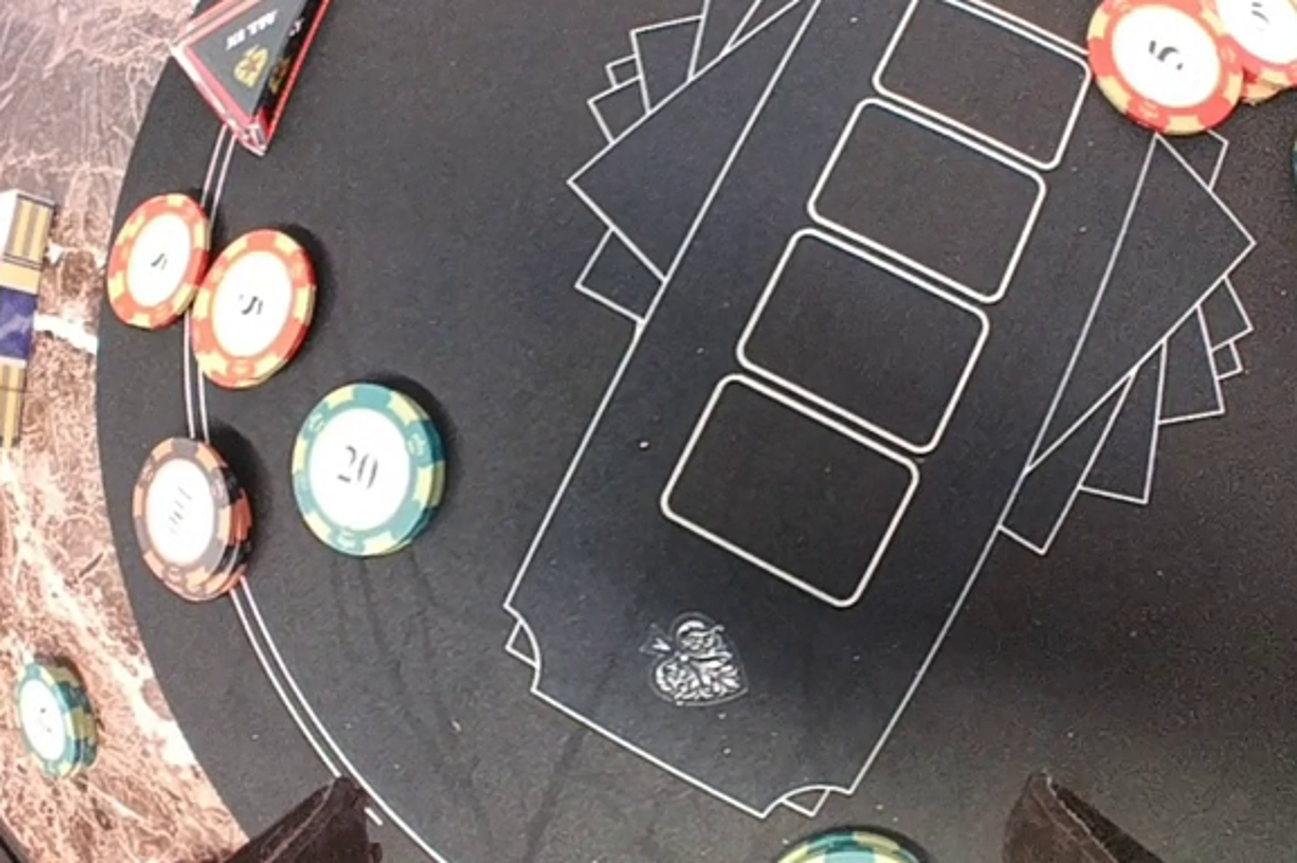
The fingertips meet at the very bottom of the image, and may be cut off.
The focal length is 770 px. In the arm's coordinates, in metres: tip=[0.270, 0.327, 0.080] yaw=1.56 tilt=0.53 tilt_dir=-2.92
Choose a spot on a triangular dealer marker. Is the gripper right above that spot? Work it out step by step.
Triangular dealer marker: pixel (246, 50)
Spot straight below the gripper: (732, 714)
Error right in the picture ≈ -0.139 m
Error up in the picture ≈ 0.177 m
Picture right, in the arm's axes = (cos(yaw), sin(yaw)) = (cos(1.56), sin(1.56)) = (0.011, 1.000)
Picture up, in the arm's axes = (-sin(yaw), cos(yaw)) = (-1.000, 0.011)
Move = error right × picture right + error up × picture up = -0.139 × (0.011, 1.000) + 0.177 × (-1.000, 0.011) = (-0.179, -0.137) m
Goal = tip + move = (0.270, 0.327) + (-0.179, -0.137) = (0.091, 0.190) m
Length of the move = √((-0.179)² + (-0.137)²) = 0.225 m
Lined up (within 0.02 m)? 0.225 ≥ 0.02, so no
